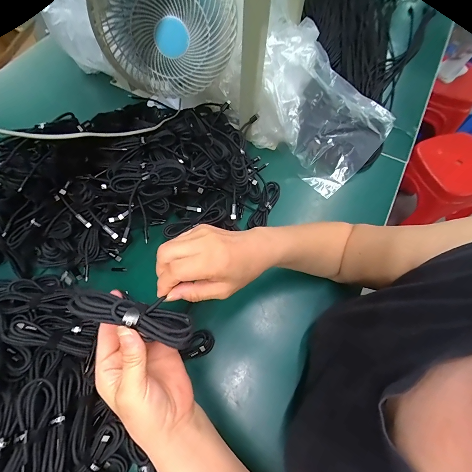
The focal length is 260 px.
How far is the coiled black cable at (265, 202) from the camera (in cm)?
49.0
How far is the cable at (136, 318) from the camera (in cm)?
23.4
